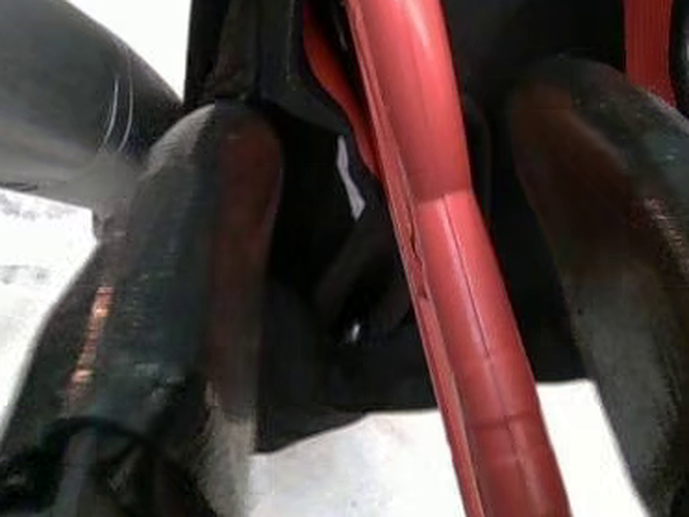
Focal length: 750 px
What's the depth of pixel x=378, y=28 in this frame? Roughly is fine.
Maybe 8 cm.
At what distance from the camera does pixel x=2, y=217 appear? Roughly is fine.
About 94 cm from the camera.
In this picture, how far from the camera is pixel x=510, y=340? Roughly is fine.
Pixel x=510, y=340 sits about 8 cm away.
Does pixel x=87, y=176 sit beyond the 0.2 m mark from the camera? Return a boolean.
True
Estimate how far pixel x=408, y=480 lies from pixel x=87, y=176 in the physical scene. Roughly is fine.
I get 55 cm.
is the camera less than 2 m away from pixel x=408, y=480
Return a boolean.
True
